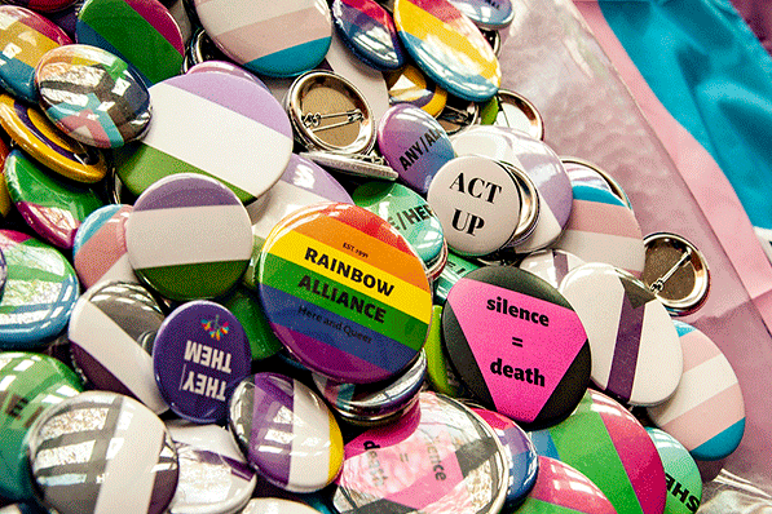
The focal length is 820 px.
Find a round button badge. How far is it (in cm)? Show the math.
Position in the image: (344, 292)
Edge pixels: (285, 218), (405, 367)
Size in pixels = sqrt((405 - 285)**2 + (367 - 218)**2) = 191 px
Actual size ~ 5.6 cm
Depth = focal length * actual size / size in pixels = 820 * 5.6 / 191 = 24.0 cm
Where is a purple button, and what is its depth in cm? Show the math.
Position in the image: (201, 359)
Edge pixels: (195, 421), (204, 301)
Size in pixels = sqrt((204 - 195)**2 + (421 - 301)**2) = 120 px
Actual size ~ 3.2 cm
Depth = focal length * actual size / size in pixels = 820 * 3.2 / 120 = 21.9 cm
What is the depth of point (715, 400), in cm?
30.7
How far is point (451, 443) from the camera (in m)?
0.24
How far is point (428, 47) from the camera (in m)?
0.33
